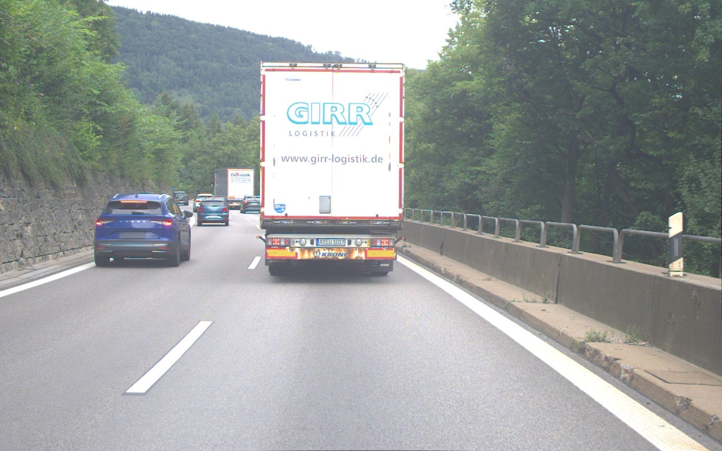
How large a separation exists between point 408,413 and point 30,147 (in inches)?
810

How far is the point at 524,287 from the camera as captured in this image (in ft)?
70.6

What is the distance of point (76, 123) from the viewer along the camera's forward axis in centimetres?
3553

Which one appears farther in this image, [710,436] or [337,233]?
[337,233]

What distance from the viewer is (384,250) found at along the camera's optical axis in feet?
73.0

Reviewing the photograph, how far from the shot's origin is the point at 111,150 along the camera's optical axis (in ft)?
134

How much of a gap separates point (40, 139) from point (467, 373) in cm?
2049

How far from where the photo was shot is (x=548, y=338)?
1438 centimetres

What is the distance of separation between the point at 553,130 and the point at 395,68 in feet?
73.2

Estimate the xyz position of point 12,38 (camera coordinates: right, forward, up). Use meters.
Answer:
(-7.59, 28.30, 3.99)

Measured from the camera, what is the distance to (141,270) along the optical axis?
2692 centimetres

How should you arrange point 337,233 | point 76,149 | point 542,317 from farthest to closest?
1. point 76,149
2. point 337,233
3. point 542,317

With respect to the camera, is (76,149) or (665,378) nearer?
(665,378)

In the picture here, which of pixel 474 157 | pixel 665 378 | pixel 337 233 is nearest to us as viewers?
pixel 665 378

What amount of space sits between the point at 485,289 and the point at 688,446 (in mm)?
13758

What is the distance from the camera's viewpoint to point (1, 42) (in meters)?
23.6

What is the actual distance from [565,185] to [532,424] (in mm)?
44453

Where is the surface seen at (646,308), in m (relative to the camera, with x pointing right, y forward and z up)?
(3.00, 13.41, -0.90)

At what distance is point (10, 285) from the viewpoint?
73.3ft

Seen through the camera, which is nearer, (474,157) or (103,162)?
(103,162)

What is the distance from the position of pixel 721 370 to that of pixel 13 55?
2119cm

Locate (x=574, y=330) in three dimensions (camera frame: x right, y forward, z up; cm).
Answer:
(240, 1430, -121)

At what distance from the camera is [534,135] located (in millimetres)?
48703
